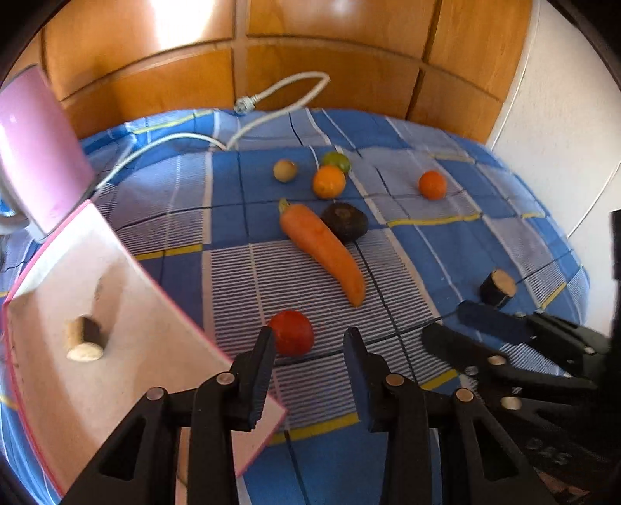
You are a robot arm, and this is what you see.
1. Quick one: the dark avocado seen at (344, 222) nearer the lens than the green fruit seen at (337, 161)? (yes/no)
yes
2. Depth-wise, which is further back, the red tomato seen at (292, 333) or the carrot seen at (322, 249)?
the carrot
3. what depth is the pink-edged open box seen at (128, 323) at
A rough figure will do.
about 14 cm
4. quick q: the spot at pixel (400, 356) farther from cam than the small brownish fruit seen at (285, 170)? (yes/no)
no
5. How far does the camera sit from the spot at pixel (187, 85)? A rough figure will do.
about 28 cm
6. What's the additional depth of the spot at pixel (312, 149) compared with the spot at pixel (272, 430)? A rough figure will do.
about 19 cm
